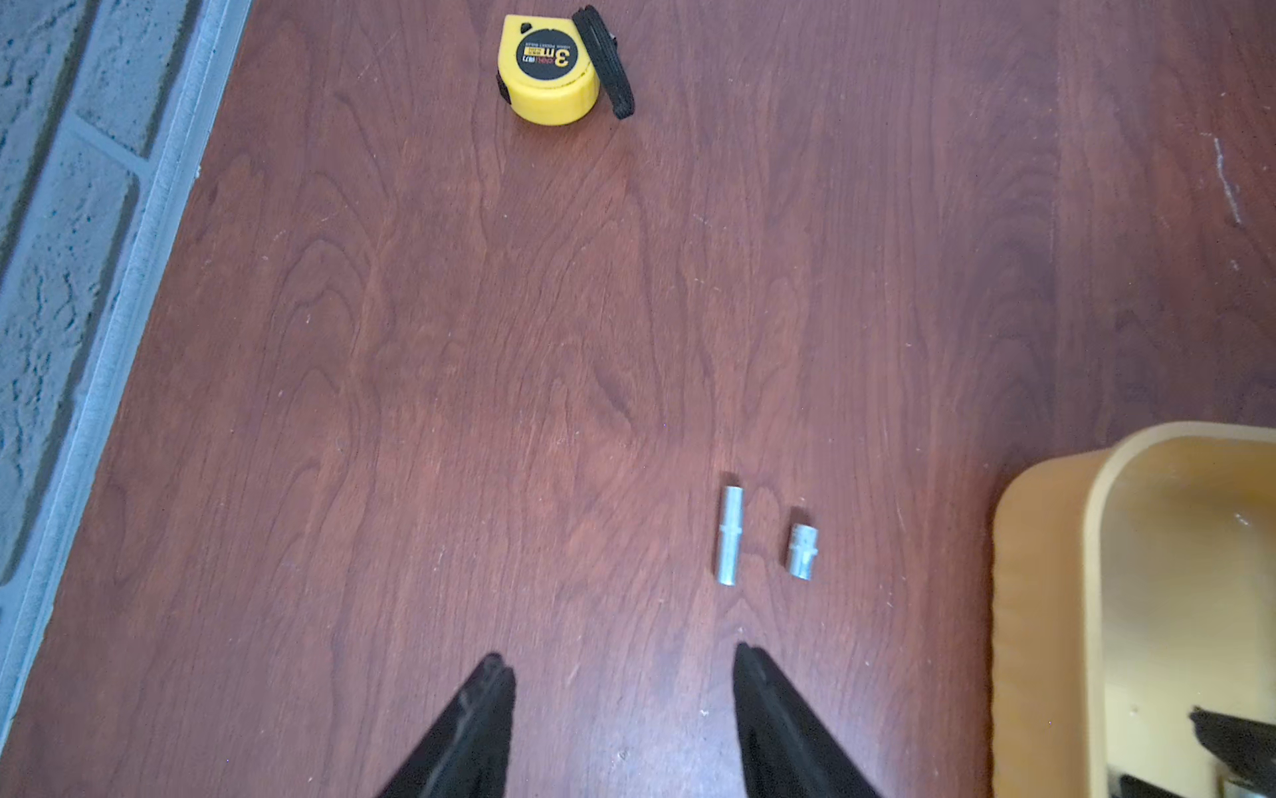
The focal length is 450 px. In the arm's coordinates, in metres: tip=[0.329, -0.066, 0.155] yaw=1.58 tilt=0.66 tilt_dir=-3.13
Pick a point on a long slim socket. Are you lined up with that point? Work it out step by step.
Long slim socket: at (733, 494)
Spot straight below the gripper: (631, 558)
Error right in the image ≈ 0.053 m
Error up in the image ≈ 0.031 m
Image right, in the arm's axes = (cos(yaw), sin(yaw)) = (cos(1.58), sin(1.58)) = (-0.009, 1.000)
Image up, in the arm's axes = (-sin(yaw), cos(yaw)) = (-1.000, -0.009)
Move = error right * image right + error up * image up = 0.053 * (-0.009, 1.000) + 0.031 * (-1.000, -0.009) = (-0.031, 0.053) m
New position = tip + move = (0.329, -0.066) + (-0.031, 0.053) = (0.298, -0.013) m
Distance to move = sqrt((-0.031)^2 + 0.053^2) = 0.061 m
Lined up (within 0.02 m)? 0.061 >= 0.02, so no
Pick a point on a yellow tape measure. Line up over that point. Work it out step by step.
Yellow tape measure: at (555, 59)
Spot straight below the gripper: (631, 558)
Error right in the image ≈ -0.043 m
Error up in the image ≈ 0.263 m
Image right, in the arm's axes = (cos(yaw), sin(yaw)) = (cos(1.58), sin(1.58)) = (-0.009, 1.000)
Image up, in the arm's axes = (-sin(yaw), cos(yaw)) = (-1.000, -0.009)
Move = error right * image right + error up * image up = -0.043 * (-0.009, 1.000) + 0.263 * (-1.000, -0.009) = (-0.263, -0.045) m
New position = tip + move = (0.329, -0.066) + (-0.263, -0.045) = (0.066, -0.111) m
Distance to move = sqrt((-0.263)^2 + (-0.045)^2) = 0.267 m
Already lined up (within 0.02 m)? 0.267 >= 0.02, so no
